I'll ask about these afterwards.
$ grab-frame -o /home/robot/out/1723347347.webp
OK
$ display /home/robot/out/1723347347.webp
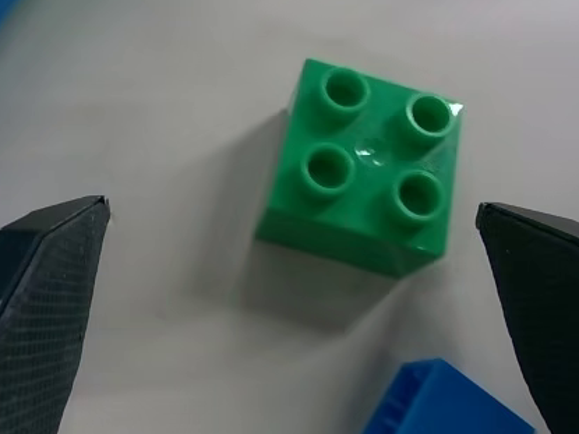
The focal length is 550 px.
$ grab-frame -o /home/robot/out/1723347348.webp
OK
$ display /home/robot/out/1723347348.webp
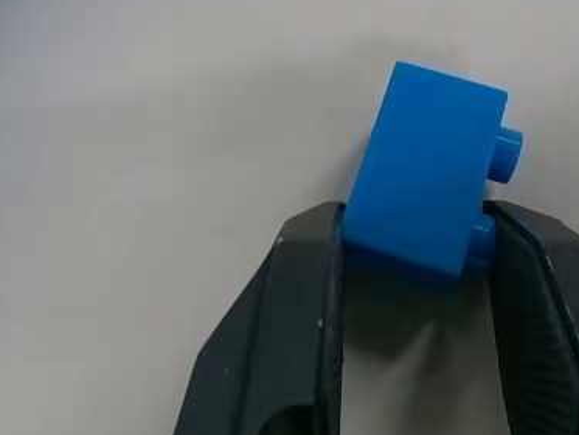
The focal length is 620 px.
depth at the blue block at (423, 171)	9.1 centimetres
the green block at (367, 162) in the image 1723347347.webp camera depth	10.3 centimetres
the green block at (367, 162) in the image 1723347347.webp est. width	3.2 centimetres
